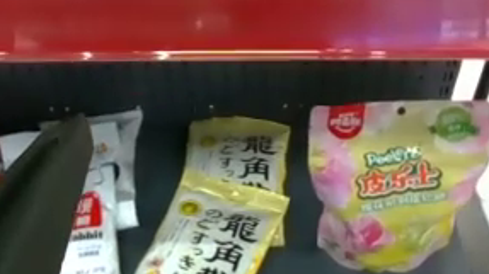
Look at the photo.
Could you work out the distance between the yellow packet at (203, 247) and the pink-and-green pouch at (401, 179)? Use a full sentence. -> The actual distance between the yellow packet at (203, 247) and the pink-and-green pouch at (401, 179) is close to 226 mm.
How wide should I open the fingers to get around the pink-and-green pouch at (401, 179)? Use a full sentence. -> The width of the pink-and-green pouch at (401, 179) is 158 mm.
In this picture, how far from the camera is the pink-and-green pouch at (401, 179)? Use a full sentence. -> Along the camera's viewing axis, the pink-and-green pouch at (401, 179) is 536 mm out.
